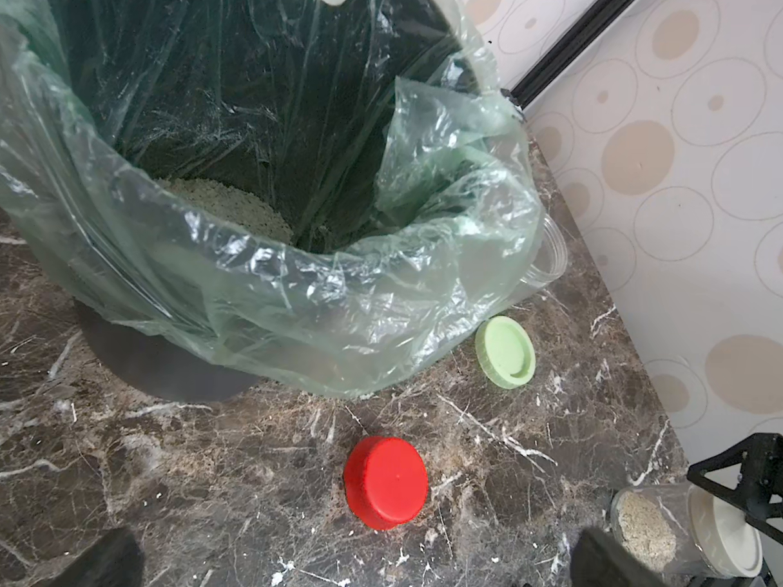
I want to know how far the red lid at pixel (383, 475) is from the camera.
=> 36.0 centimeters
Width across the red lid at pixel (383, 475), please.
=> 7.1 centimeters
